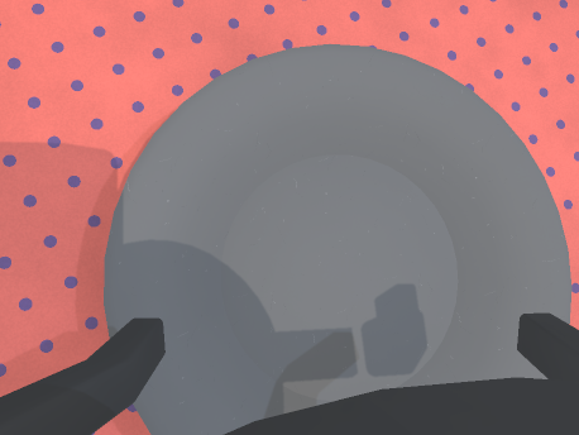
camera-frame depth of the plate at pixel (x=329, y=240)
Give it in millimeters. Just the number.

156

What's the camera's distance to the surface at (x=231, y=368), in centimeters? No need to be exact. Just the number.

14

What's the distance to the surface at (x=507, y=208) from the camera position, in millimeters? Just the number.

159

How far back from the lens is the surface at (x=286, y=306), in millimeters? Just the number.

150

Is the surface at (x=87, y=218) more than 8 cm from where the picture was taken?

Yes.

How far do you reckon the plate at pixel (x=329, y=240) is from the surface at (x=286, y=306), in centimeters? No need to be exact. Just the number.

3

